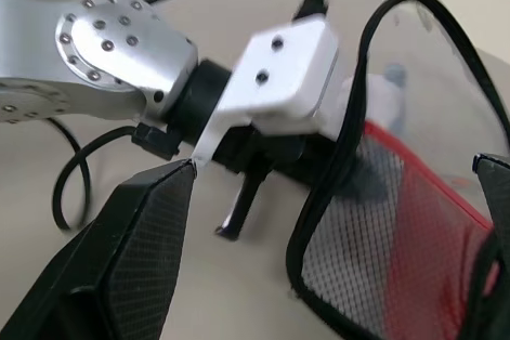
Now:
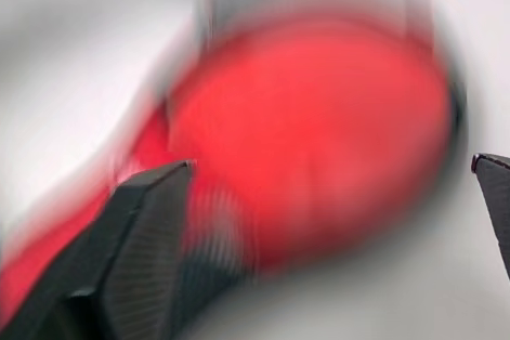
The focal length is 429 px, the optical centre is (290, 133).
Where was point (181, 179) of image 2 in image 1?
on the gripper
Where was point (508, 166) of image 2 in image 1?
on the gripper
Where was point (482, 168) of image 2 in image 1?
on the gripper
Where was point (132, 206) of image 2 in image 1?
on the gripper
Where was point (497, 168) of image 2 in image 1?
on the gripper
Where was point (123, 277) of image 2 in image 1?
on the gripper
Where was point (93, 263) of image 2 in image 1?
on the gripper
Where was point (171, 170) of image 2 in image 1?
on the gripper
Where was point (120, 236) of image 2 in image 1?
on the gripper
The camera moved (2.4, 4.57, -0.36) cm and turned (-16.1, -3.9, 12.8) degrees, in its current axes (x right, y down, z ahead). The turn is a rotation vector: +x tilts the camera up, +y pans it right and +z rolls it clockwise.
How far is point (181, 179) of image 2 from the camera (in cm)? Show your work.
In image 1: it moves with the camera, so can't triangulate
Depth by eye ~ 9.5 cm
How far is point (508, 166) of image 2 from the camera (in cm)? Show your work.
In image 1: it moves with the camera, so can't triangulate
Depth by eye ~ 9.2 cm
